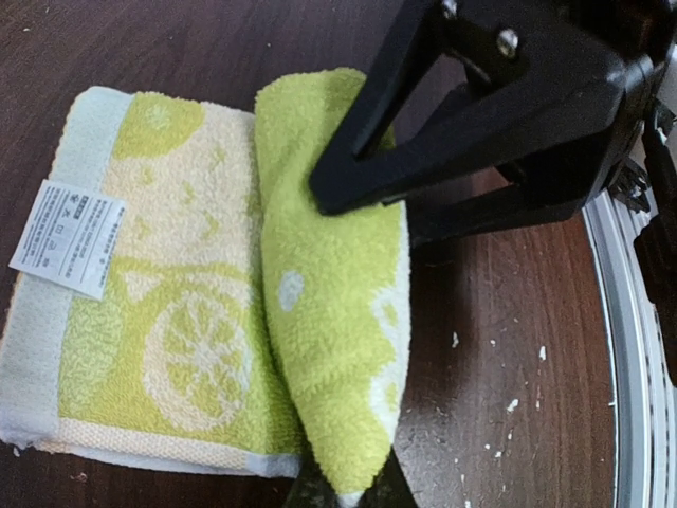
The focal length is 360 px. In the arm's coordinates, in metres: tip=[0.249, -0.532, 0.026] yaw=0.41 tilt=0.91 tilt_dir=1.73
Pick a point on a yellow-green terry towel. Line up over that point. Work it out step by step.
Yellow-green terry towel: pixel (201, 307)
Going straight down, the gripper lands at: (336, 446)
Gap right in the picture ≈ -0.046 m
Gap up in the picture ≈ 0.037 m
Picture right, in the arm's axes = (cos(yaw), sin(yaw)) = (cos(0.41), sin(0.41)) = (0.917, 0.399)
Picture up, in the arm's axes = (-sin(yaw), cos(yaw)) = (-0.399, 0.917)
Move = gap right × picture right + gap up × picture up = -0.046 × (0.917, 0.399) + 0.037 × (-0.399, 0.917) = (-0.057, 0.016) m
Goal = tip + move = (0.249, -0.532) + (-0.057, 0.016) = (0.192, -0.516) m
Length of the move = √((-0.057)² + 0.016²) = 0.059 m
Lined up before moving (within 0.02 m)? 0.059 ≥ 0.02, so no
